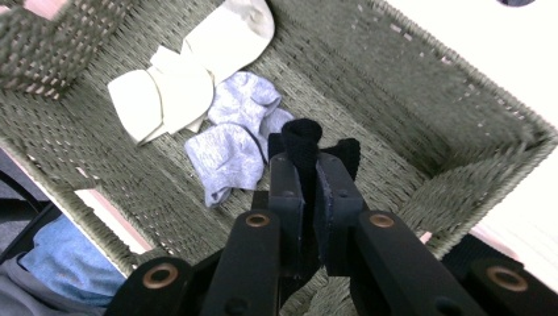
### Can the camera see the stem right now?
no

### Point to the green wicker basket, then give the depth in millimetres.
column 409, row 79, 233 mm

